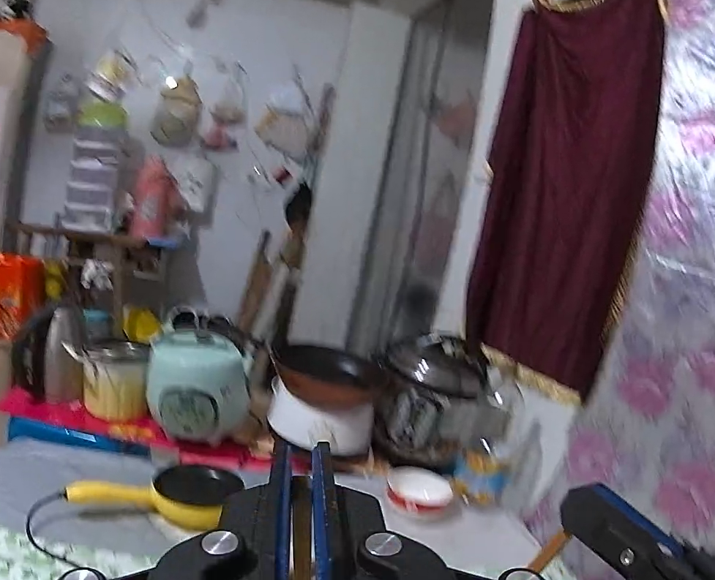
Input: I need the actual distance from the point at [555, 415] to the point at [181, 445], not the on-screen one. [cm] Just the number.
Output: 78.1
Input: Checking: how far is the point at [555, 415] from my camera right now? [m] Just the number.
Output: 0.859
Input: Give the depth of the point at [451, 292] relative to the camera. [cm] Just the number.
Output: 136.6
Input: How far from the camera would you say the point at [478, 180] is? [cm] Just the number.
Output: 130.7
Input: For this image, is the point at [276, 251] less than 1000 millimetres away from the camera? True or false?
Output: false
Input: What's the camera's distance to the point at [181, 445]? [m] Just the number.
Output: 0.824
